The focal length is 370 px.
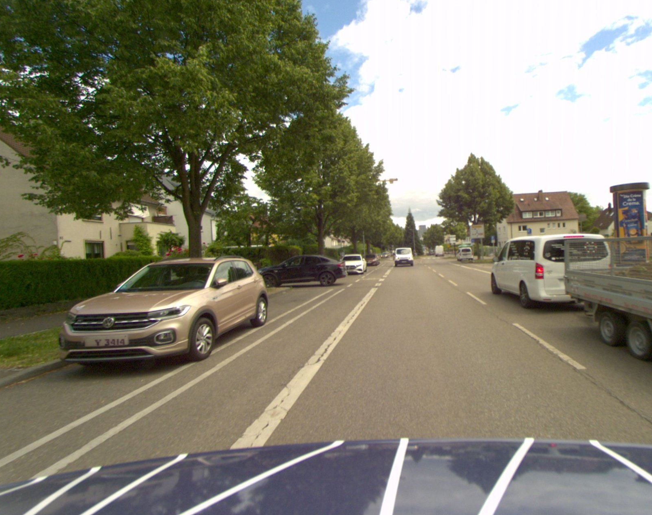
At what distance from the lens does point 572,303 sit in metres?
6.22

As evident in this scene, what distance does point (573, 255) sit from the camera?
6231 mm

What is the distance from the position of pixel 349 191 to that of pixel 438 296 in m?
13.6

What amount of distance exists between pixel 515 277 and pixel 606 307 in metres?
4.49

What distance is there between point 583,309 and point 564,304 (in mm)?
366

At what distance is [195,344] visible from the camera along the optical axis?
601 centimetres

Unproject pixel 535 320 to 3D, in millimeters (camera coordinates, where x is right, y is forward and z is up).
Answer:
(4778, 7619, -1438)

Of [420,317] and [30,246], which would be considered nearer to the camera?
[420,317]

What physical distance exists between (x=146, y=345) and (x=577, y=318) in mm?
7142

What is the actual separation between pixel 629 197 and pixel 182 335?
1830 centimetres

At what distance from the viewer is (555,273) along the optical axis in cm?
648

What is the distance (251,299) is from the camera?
321 inches

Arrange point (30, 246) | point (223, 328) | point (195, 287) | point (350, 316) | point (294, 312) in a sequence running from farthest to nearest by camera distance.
point (30, 246) → point (294, 312) → point (350, 316) → point (195, 287) → point (223, 328)

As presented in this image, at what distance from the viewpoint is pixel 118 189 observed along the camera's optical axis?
33.2ft

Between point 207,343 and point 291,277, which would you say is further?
point 291,277

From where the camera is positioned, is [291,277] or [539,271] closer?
[539,271]

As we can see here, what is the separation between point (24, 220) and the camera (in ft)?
91.0

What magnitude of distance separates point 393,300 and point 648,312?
28.7 feet

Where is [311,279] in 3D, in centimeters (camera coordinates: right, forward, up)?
(-46, 1825, -106)

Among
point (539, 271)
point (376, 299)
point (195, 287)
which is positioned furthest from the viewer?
point (376, 299)

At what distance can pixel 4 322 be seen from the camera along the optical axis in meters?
11.0

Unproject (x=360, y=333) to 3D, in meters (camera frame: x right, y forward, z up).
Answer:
(0.80, 7.76, -1.58)

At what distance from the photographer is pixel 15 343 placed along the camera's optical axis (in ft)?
28.7
